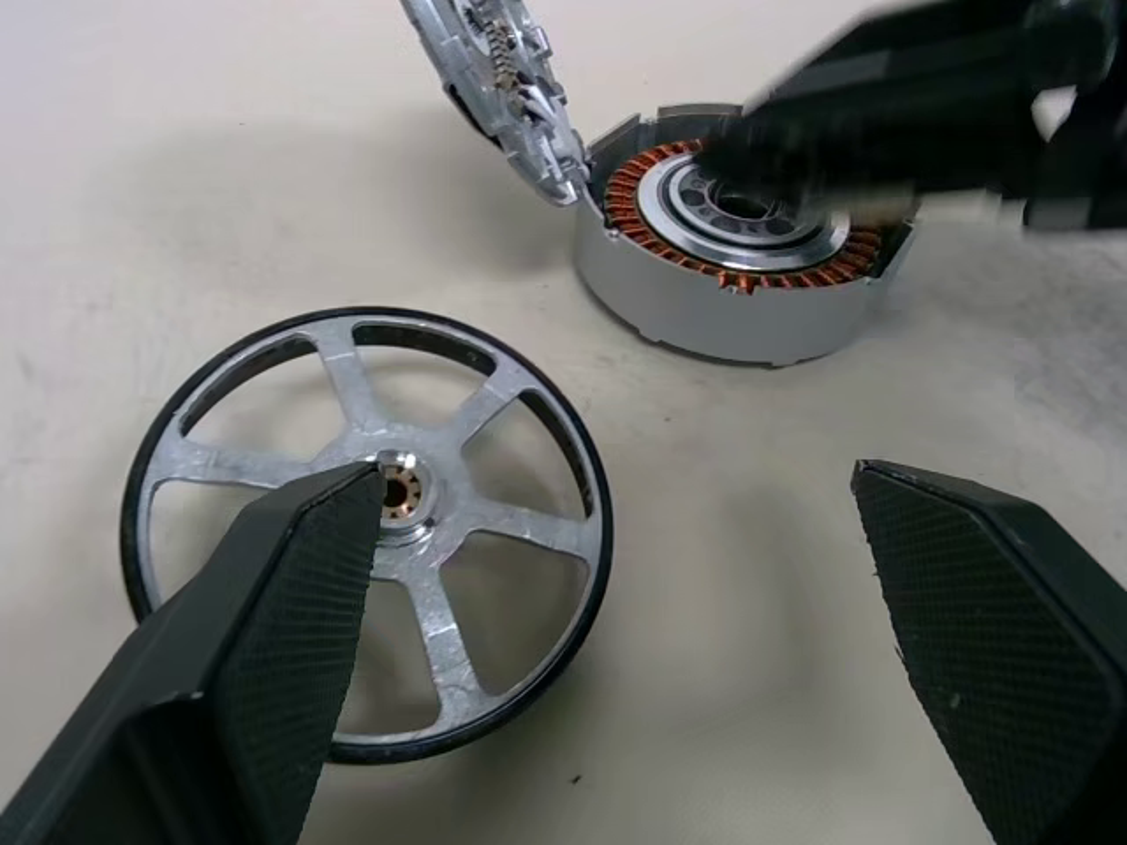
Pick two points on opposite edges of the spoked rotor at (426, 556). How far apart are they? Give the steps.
Physical span ≈ 7.9 cm
Edges: (189, 383), (568, 660)
Span in pixels = sqrt((568 - 189)^2 + (660 - 383)^2) = 469 px
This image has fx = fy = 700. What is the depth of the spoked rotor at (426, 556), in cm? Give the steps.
Distance from the camera = focal length * physical span / span in pixels = 700 * 7.9 / 469 = 11.8 cm
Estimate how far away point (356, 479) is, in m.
0.09
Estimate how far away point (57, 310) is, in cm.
16.8
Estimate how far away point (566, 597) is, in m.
0.13
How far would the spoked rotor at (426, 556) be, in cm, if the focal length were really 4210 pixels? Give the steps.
Distance from the camera = focal length * physical span / span in pixels = 4210 * 7.9 / 469 = 70.9 cm
